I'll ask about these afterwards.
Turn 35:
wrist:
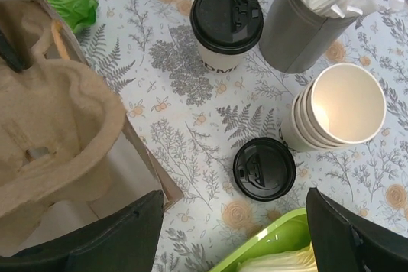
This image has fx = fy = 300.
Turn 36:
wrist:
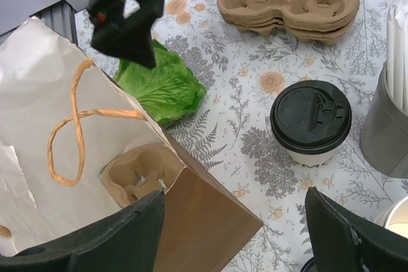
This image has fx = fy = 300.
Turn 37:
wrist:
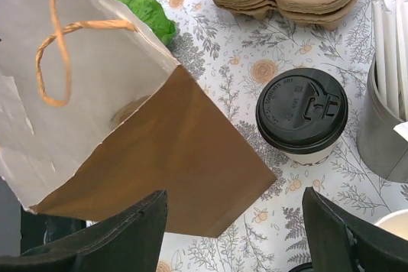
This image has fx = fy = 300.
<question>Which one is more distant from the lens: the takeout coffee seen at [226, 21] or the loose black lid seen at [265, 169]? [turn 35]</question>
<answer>the loose black lid</answer>
